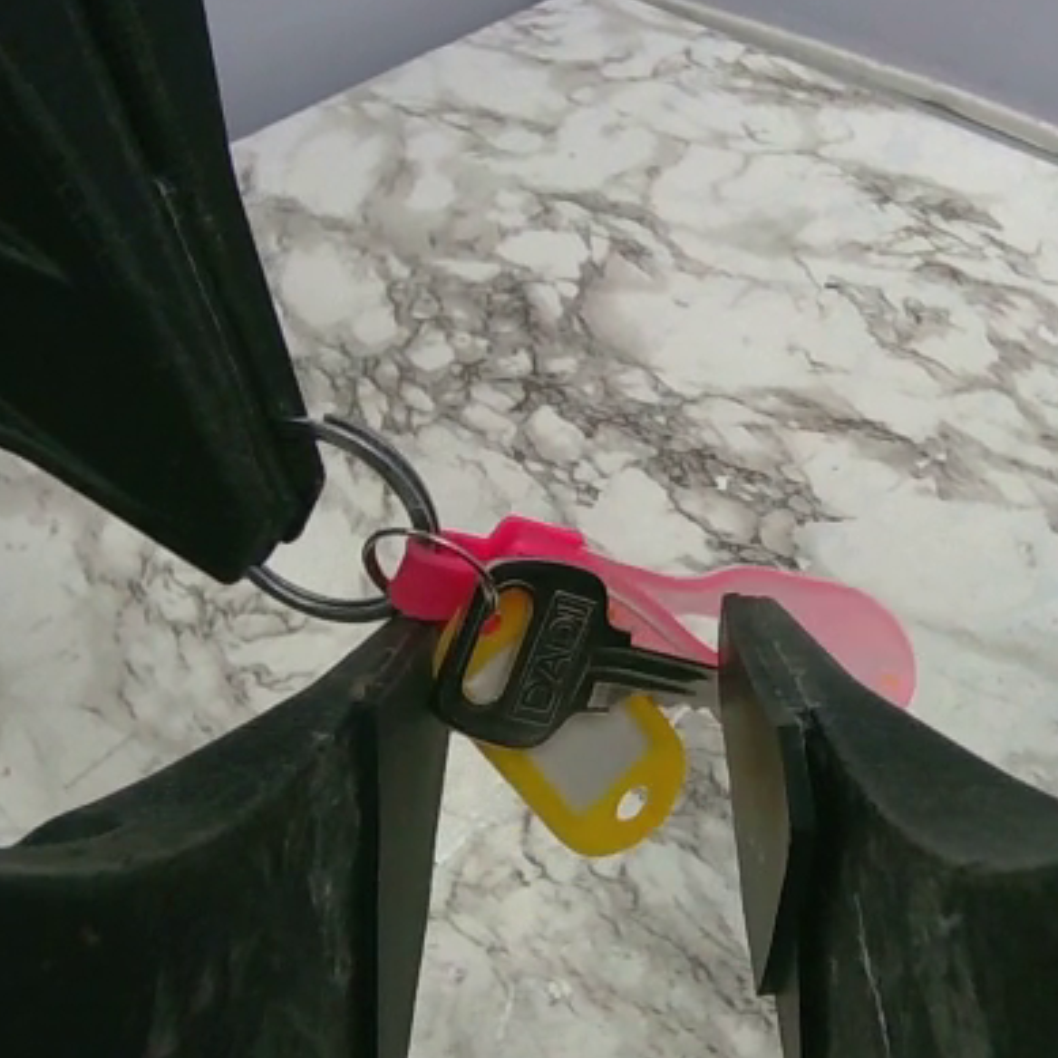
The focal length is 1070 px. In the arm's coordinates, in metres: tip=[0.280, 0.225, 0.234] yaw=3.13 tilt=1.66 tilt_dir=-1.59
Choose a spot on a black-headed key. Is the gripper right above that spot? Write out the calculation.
Black-headed key: at (537, 648)
Spot straight below the gripper: (587, 615)
Error right in the picture ≈ -0.006 m
Error up in the picture ≈ -0.011 m
Picture right, in the arm's axes = (cos(yaw), sin(yaw)) = (cos(3.13), sin(3.13)) = (-1.000, 0.012)
Picture up, in the arm's axes = (-sin(yaw), cos(yaw)) = (-0.012, -1.000)
Move = error right * picture right + error up * picture up = -0.006 * (-1.000, 0.012) + (-0.011) * (-0.012, -1.000) = (0.006, 0.011) m
New position = tip + move = (0.280, 0.225) + (0.006, 0.011) = (0.286, 0.236) m
Length of the move = sqrt(0.006^2 + 0.011^2) = 0.013 m
Lined up (within 0.02 m)? 0.013 < 0.02, so yes
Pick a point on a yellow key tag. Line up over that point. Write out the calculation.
Yellow key tag: at (594, 779)
Spot straight below the gripper: (587, 615)
Error right in the picture ≈ -0.001 m
Error up in the picture ≈ -0.017 m
Picture right, in the arm's axes = (cos(yaw), sin(yaw)) = (cos(3.13), sin(3.13)) = (-1.000, 0.012)
Picture up, in the arm's axes = (-sin(yaw), cos(yaw)) = (-0.012, -1.000)
Move = error right * picture right + error up * picture up = -0.001 * (-1.000, 0.012) + (-0.017) * (-0.012, -1.000) = (0.001, 0.017) m
New position = tip + move = (0.280, 0.225) + (0.001, 0.017) = (0.281, 0.242) m
Length of the move = sqrt(0.001^2 + 0.017^2) = 0.017 m
Lined up to begin with (within 0.02 m)? 0.017 < 0.02, so yes
